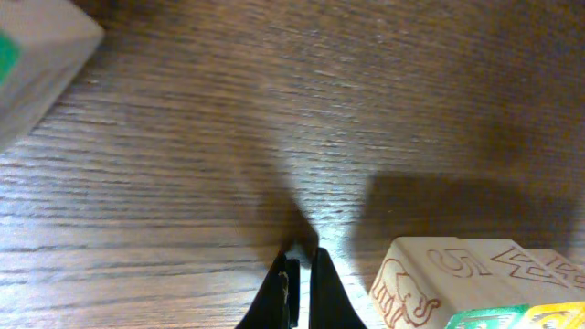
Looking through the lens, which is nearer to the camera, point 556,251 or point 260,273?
point 260,273

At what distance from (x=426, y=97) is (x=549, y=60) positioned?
0.137 ft

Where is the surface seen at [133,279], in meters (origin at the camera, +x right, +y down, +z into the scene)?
(-0.046, 0.033, 0.085)

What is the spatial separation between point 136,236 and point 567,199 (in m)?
0.161

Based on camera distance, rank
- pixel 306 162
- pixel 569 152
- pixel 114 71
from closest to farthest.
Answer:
1. pixel 114 71
2. pixel 306 162
3. pixel 569 152

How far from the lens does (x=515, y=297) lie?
90mm

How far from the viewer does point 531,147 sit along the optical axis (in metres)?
0.103

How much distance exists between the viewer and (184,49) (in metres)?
0.063

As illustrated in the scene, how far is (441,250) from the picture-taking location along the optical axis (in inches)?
4.08

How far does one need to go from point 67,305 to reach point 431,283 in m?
0.106

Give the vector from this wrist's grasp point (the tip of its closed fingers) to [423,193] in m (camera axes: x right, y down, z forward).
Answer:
(0.045, -0.024, 0.004)

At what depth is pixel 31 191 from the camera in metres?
0.068

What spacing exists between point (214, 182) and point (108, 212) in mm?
27

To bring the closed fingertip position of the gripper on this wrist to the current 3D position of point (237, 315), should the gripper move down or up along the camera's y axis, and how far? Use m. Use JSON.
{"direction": "down", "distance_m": 0.019}

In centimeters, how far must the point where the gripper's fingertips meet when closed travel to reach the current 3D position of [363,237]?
2.7

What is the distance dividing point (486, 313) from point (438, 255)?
0.070 ft

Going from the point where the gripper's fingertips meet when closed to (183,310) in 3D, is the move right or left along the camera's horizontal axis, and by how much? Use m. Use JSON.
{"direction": "left", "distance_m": 0.034}

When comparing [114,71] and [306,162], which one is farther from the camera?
[306,162]

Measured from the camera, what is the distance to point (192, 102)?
68 millimetres

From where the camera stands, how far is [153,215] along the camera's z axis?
7.8 cm

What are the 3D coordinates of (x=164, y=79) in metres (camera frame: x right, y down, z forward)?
(-0.028, -0.019, 0.064)

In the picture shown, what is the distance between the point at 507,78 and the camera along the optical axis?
0.285 ft

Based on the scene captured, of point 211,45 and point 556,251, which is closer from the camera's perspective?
point 211,45

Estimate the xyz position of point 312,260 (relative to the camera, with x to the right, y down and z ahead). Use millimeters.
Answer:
(7, 32, 100)

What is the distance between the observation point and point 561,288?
0.333 ft

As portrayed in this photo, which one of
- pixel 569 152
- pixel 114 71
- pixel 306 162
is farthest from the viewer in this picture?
pixel 569 152
